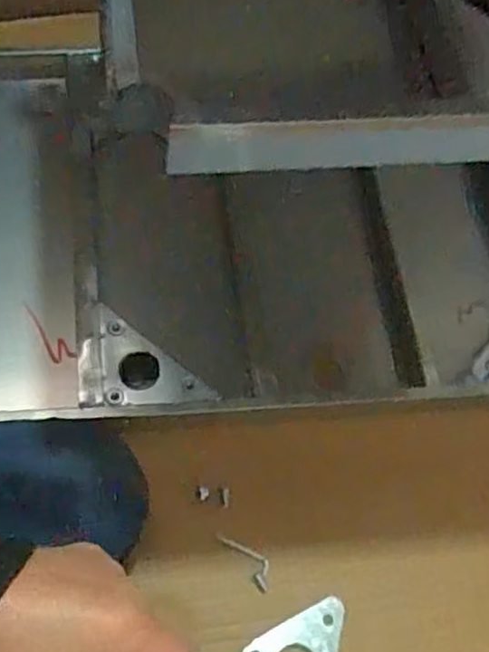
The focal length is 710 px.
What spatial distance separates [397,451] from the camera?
72.5cm

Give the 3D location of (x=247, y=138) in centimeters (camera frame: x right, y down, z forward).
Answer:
(-0.2, -10.4, 40.9)

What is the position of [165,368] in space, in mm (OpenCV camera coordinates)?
(-81, 41, 680)

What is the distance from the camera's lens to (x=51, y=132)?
915 mm

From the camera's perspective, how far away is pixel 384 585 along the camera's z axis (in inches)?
26.06

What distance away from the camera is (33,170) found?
953mm

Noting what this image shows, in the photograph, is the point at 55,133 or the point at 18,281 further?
the point at 18,281

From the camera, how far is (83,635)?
0.912ft

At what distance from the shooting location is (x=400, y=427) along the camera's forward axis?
28.91 inches

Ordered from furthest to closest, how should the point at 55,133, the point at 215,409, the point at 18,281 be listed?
the point at 18,281 > the point at 55,133 > the point at 215,409

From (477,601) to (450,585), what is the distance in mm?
27

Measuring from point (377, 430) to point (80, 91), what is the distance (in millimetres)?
533

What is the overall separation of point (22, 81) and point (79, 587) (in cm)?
73.1

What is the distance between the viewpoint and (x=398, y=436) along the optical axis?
0.73 m

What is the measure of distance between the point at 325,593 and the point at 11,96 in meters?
0.68

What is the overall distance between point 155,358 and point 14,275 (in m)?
0.51

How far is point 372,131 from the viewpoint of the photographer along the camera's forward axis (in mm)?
426

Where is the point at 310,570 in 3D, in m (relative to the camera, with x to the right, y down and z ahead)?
(0.055, 0.224, 0.651)

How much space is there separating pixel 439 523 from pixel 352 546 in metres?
0.09

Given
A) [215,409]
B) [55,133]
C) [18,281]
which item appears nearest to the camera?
[215,409]

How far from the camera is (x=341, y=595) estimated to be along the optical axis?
64.8 centimetres
